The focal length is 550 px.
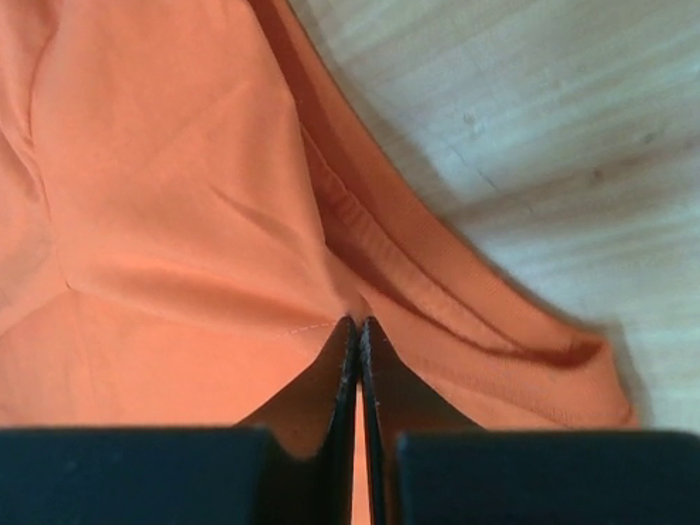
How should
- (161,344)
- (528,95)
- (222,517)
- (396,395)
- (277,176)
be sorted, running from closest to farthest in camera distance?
(222,517) → (396,395) → (528,95) → (277,176) → (161,344)

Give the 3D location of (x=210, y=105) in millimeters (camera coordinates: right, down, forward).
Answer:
(-45, -51, 178)

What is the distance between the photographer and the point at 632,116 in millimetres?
130

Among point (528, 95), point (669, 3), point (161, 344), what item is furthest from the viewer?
point (161, 344)

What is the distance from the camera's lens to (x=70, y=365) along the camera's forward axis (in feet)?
1.062

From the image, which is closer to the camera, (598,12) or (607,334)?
(598,12)

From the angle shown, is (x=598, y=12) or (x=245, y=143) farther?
(x=245, y=143)

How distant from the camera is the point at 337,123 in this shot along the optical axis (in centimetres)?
16.6

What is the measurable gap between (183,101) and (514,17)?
108 millimetres

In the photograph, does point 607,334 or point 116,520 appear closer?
point 116,520

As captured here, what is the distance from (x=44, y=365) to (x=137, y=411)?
0.081 metres

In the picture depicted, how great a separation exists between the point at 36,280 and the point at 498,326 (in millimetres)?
242

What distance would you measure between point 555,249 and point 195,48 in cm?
12.6

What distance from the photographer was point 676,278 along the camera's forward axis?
0.464ft

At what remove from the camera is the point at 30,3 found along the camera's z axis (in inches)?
7.90

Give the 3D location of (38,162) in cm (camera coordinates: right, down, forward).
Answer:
(-12.8, -4.1, 22.6)

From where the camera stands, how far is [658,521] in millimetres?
30

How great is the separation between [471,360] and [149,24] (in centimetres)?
15.1

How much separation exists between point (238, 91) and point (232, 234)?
1.92 inches

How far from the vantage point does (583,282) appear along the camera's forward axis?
0.507ft

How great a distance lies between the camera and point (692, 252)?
0.450ft

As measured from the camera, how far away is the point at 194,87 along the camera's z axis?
7.02 inches

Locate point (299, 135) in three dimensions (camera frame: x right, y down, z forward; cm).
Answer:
(-1.6, -4.0, 17.1)
